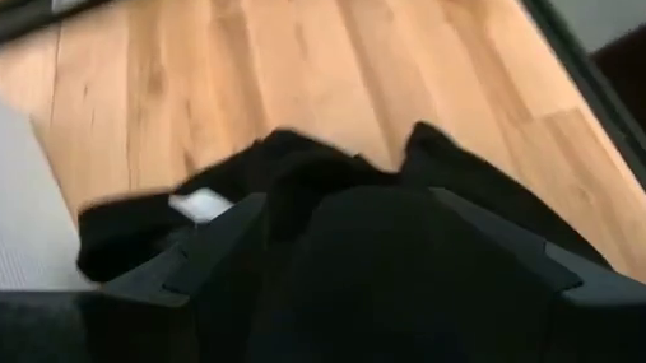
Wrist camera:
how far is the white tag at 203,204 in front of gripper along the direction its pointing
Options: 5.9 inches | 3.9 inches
5.9 inches
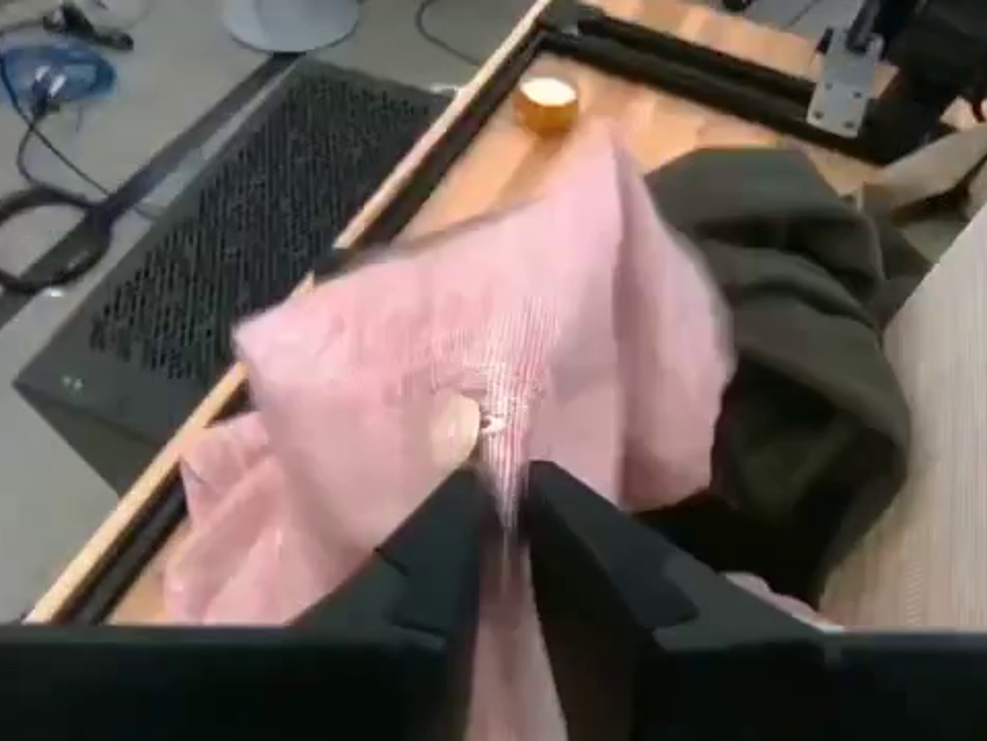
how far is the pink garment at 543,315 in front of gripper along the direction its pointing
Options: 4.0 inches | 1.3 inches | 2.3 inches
1.3 inches
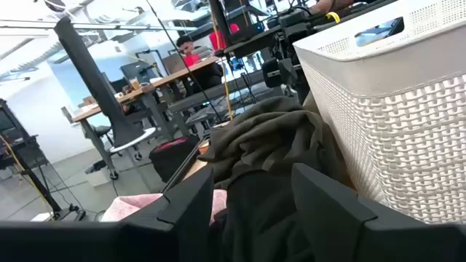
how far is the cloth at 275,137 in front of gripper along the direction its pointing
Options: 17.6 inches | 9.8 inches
9.8 inches
